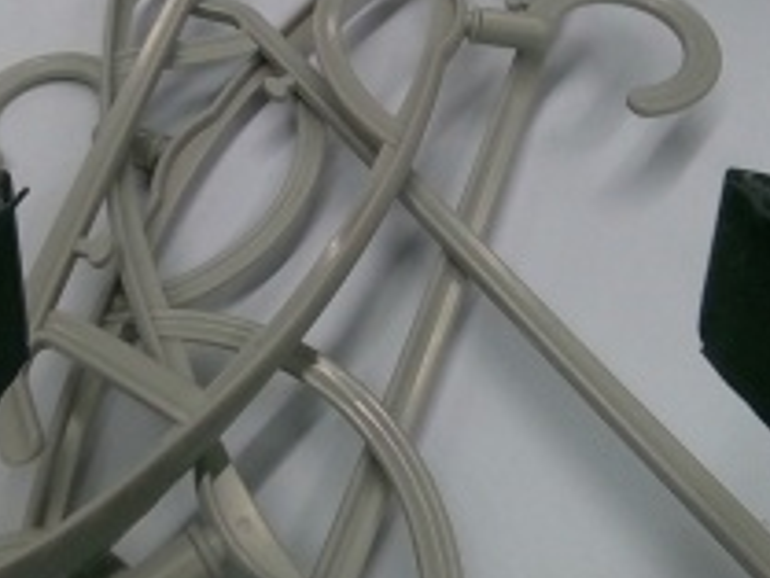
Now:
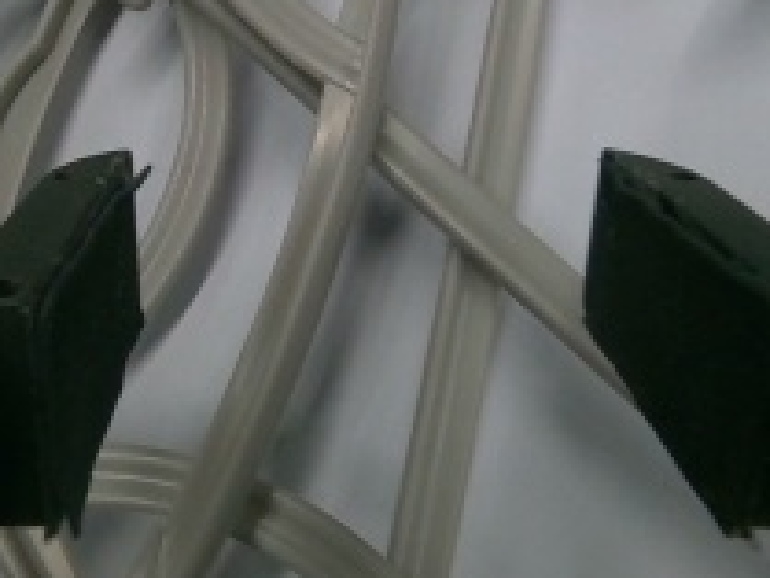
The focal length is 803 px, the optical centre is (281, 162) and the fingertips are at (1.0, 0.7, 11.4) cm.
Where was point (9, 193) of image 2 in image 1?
[177, 187]
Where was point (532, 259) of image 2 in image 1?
[489, 261]
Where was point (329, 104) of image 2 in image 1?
[382, 155]
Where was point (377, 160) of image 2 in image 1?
[405, 196]
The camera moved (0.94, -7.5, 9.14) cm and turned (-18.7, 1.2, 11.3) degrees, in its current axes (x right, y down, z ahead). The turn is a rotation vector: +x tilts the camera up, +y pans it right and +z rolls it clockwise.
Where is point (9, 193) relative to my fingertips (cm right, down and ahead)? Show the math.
Same point in image 1: (177, 187)
Lens distortion: small
Without the rotation = (177, 187) rotated by (18.7, -1.2, -11.3) degrees = (136, -58)
Disparity in y = -58 - 193 = -251 px
Pixels from centre = -58 - 162 = -220 px
Depth = (focal length * move down - pixels from centre * move ahead) / disparity = (803 * (-7.5) - (-220) * 9.14) / (-251) = (-6022.5 - (-2010.8)) / (-251) = -4011.7 / (-251) = 16.0 cm
Right of the camera = (x - centre x) * depth / focal length = (9 - 281) * 16.0 / 803 = -5.4 cm
Down from the camera = (y - centre y) * depth / focal length = (193 - 162) * 16.0 / 803 = 0.6 cm
From the fingertips = (right, down, depth) - fingertips = (-5.4, 0.6, 16.0) - (1.0, 0.7, 11.4) = (-6.4, -0.1, 4.6) cm
Between the fingers? no
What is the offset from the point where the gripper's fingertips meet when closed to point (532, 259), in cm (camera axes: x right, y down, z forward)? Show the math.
Same point in image 1: (489, 261)
Lens distortion: small
Without the rotation = (489, 261) rotated by (18.7, -1.2, -11.3) degrees = (465, -44)
Disparity in y = -44 - 259 = -303 px
Pixels from centre = -44 - 162 = -206 px
Depth = (focal length * move down - pixels from centre * move ahead) / disparity = (803 * (-7.5) - (-206) * 9.14) / (-303) = (-6022.5 - (-1882.84)) / (-303) = -4139.66 / (-303) = 13.7 cm
Right of the camera = (x - centre x) * depth / focal length = (532 - 281) * 13.7 / 803 = 4.3 cm
Down from the camera = (y - centre y) * depth / focal length = (259 - 162) * 13.7 / 803 = 1.7 cm
From the fingertips = (right, down, depth) - fingertips = (4.3, 1.7, 13.7) - (1.0, 0.7, 11.4) = (3.3, 1.0, 2.3) cm
Between the fingers? no
